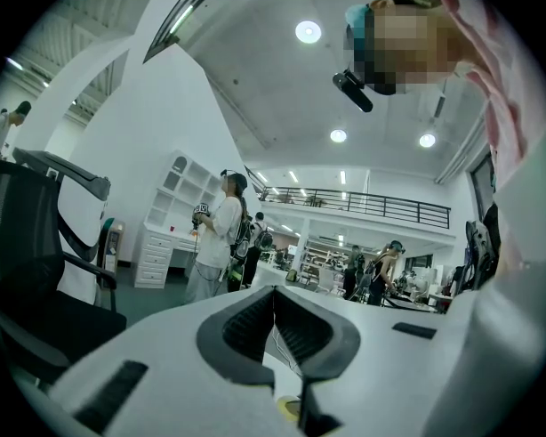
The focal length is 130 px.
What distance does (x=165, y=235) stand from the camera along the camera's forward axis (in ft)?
4.449

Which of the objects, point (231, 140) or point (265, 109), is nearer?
point (231, 140)

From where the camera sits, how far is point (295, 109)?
425.0 cm

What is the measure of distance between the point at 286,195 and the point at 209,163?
4135mm

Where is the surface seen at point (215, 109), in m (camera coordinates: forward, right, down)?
(2.054, -1.092, -2.090)

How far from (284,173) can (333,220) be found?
3.809 meters

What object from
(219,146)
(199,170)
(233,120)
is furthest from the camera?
(233,120)

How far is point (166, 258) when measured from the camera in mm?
1381

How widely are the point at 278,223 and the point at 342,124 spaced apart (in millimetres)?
4914

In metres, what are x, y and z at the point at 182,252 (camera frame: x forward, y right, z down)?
(2.099, -1.616, 0.602)

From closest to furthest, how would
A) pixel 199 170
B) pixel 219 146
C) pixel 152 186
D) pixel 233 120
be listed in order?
pixel 152 186, pixel 199 170, pixel 219 146, pixel 233 120

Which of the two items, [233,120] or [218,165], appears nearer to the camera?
[218,165]

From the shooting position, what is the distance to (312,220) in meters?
4.789

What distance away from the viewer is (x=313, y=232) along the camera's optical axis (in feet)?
20.505

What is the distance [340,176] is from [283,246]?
447.6cm

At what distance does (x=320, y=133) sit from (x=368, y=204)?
11.173 ft

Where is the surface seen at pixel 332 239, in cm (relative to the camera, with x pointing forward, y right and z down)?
(610.5, 284.0, 102.1)

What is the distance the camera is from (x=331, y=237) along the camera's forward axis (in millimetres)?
6146

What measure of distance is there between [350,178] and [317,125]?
3.024 metres

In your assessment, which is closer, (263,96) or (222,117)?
(222,117)

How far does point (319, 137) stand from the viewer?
505.3 centimetres

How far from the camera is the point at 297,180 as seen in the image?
7.047 m

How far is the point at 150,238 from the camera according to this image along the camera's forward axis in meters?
1.204
